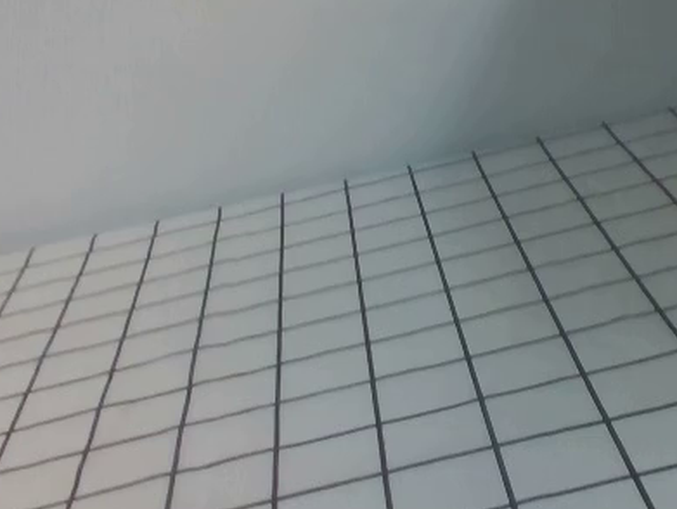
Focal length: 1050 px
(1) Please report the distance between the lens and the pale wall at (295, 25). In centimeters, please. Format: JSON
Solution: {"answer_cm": 69.9}
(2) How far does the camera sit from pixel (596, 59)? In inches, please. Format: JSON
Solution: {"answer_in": 27.7}
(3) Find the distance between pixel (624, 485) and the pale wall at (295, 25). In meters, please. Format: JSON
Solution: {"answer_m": 0.419}
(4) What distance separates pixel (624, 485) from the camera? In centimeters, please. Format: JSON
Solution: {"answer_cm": 37.7}
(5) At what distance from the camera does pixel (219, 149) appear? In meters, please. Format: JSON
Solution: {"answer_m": 0.738}
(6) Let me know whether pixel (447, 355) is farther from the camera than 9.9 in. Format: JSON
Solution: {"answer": true}
